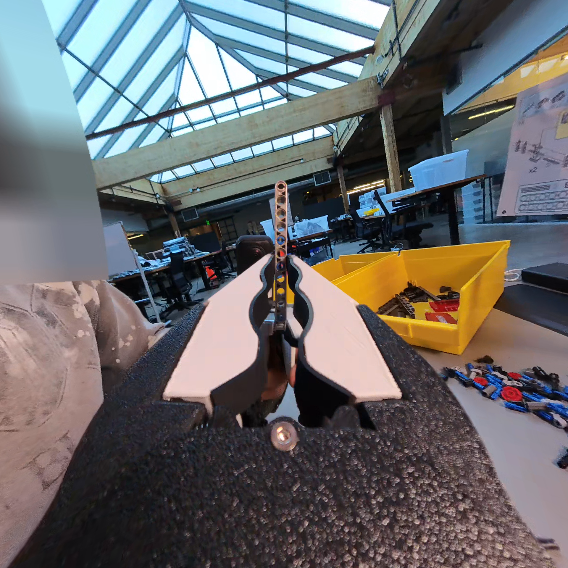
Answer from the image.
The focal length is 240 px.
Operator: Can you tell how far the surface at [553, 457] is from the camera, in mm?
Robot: Approximately 192 mm
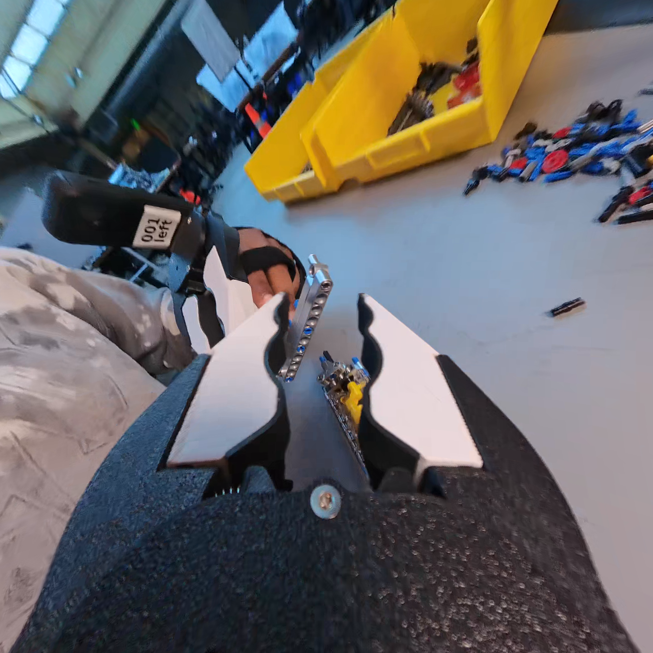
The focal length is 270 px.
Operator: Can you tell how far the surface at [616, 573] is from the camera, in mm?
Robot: Approximately 111 mm
